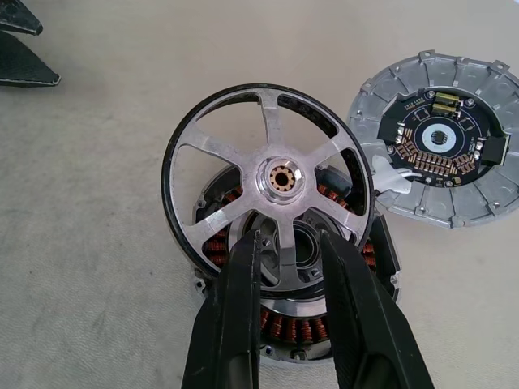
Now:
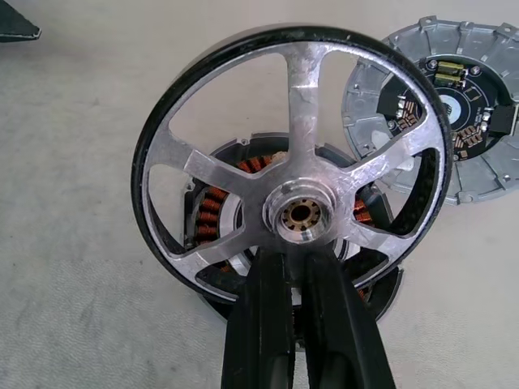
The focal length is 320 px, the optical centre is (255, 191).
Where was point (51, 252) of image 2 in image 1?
[66, 261]
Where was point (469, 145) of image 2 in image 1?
[463, 172]
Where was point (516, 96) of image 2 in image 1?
[506, 129]
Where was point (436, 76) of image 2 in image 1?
[434, 106]
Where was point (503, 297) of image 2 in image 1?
[492, 316]
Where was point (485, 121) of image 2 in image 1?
[478, 150]
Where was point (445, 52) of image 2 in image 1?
[442, 84]
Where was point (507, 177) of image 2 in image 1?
[497, 204]
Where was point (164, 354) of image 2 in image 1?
[171, 363]
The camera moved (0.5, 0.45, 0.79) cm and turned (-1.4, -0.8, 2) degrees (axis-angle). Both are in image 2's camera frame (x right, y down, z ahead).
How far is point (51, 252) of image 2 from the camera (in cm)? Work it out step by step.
In image 1: (66, 261)
Lens distortion: small
Without the rotation = (66, 261) rotated by (1.4, 0.8, -2) degrees = (75, 259)
Parallax in x = 75 - 51 = 24 px
Pixels from centre = 75 - 255 = -180 px
Depth = (focal length · move right - pixels from centre · move ahead) / parallax = (320 · 0.5 - (-180) · 0.79) / 24 = (160 - (-142.2)) / 24 = 302.2 / 24 = 12.6 cm
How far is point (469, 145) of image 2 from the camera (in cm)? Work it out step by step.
In image 1: (463, 172)
Lens distortion: small
Without the rotation = (463, 172) rotated by (1.4, 0.8, -2) degrees = (469, 157)
Parallax in y = 157 - 145 = 12 px
Pixels from centre = 157 - 191 = -34 px
Depth = (focal length · move down - pixels from centre · move ahead) / parallax = (320 · 0.45 - (-34) · 0.79) / 12 = (144 - (-26.86)) / 12 = 170.86 / 12 = 14.2 cm
